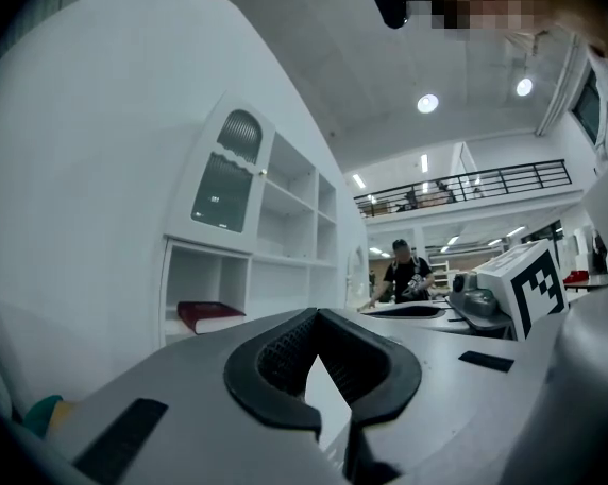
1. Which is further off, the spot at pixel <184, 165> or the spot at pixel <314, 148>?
The spot at pixel <314, 148>.
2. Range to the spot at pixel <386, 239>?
Approximately 439 centimetres.
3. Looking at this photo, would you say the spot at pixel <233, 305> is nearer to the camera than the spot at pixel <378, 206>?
Yes.
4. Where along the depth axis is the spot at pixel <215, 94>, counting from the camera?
Approximately 65 centimetres.
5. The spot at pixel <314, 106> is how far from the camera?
Approximately 354 centimetres.
